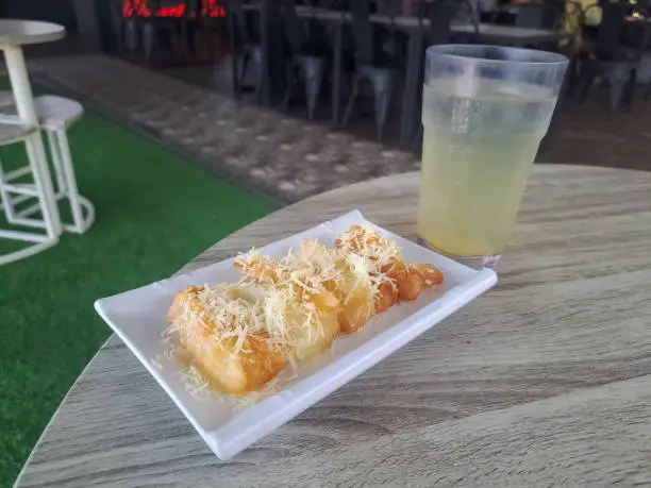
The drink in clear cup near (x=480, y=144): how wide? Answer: Around 7.1 cm.
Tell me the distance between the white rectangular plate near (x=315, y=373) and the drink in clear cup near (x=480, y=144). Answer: Around 19.5 cm.
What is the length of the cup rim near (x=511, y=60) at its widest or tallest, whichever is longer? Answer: Around 8.9 cm.
